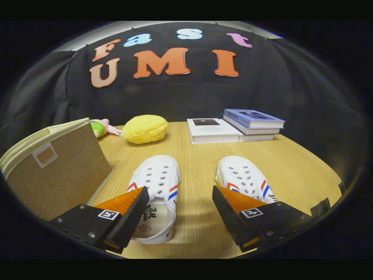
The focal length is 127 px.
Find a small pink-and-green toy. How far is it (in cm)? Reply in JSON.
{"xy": [100, 127], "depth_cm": 48.6}
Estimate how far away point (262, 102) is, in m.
0.731
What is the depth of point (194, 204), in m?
0.191
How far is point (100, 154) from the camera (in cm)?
23.1
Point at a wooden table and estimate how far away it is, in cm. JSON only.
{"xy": [196, 164], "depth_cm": 30.5}
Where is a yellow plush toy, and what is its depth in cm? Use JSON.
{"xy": [145, 128], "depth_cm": 38.8}
